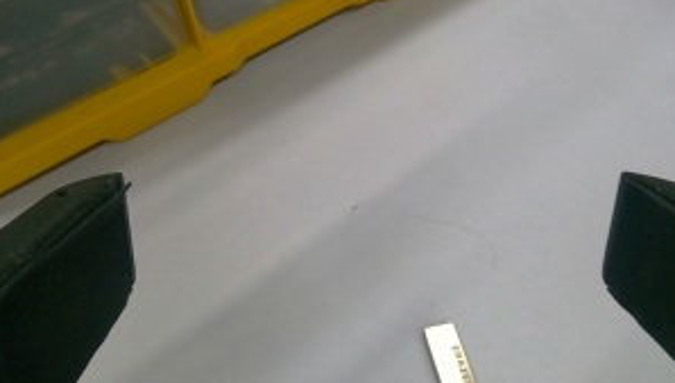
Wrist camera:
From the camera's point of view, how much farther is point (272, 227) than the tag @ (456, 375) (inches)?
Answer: ~1.5 inches.
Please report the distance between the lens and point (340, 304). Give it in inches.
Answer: ~7.8 inches.
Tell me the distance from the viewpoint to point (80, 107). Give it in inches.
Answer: ~9.1 inches.
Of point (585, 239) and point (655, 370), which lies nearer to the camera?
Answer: Point (655, 370).
